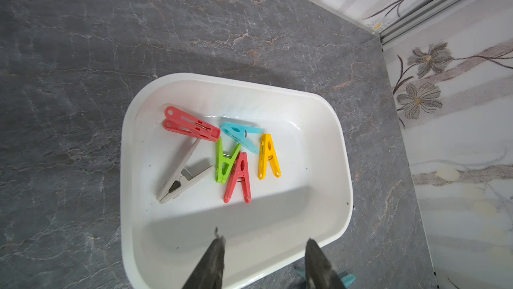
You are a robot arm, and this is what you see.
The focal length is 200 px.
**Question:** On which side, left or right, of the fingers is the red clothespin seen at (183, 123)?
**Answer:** I'm going with left.

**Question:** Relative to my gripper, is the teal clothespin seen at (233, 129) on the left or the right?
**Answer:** I'm going with left.

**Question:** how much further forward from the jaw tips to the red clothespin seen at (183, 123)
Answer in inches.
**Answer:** I'd say 4.2 in.

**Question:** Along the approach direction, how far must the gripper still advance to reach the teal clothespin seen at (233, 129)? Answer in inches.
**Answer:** Around 5.9 in to go.

